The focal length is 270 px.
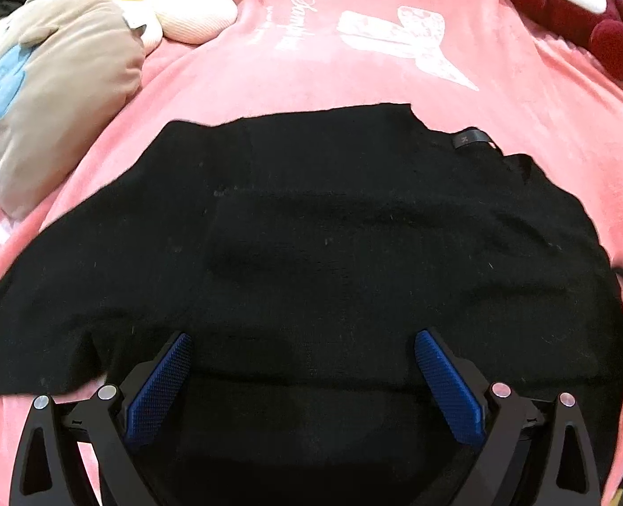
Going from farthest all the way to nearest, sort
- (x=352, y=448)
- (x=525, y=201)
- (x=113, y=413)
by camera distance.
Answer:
(x=525, y=201) > (x=352, y=448) > (x=113, y=413)

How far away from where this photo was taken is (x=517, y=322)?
106mm

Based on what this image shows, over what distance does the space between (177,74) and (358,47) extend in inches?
9.95

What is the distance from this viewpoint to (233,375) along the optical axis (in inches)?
3.78

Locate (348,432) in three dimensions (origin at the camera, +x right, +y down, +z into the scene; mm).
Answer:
(14, 67, 87)

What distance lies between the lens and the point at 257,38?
0.33 metres

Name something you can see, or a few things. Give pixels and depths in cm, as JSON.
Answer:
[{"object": "garment", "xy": [303, 234], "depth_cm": 11.7}, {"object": "small tag", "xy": [472, 138], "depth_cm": 16.6}, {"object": "plush blanket", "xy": [392, 87], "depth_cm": 23.4}]

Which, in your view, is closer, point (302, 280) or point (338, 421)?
point (338, 421)

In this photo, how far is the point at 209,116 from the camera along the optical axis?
0.19m

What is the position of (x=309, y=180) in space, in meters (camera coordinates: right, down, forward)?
(-0.001, -0.035, 0.132)

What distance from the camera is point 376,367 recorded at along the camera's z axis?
9.8cm

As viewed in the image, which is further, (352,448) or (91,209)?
(91,209)

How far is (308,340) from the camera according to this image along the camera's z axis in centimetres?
10.1

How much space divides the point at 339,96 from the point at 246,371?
0.718 ft

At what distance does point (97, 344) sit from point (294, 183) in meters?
0.12

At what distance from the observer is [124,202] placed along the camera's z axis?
0.13 m

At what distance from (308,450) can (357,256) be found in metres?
0.08

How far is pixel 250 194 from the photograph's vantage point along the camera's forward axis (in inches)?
4.85
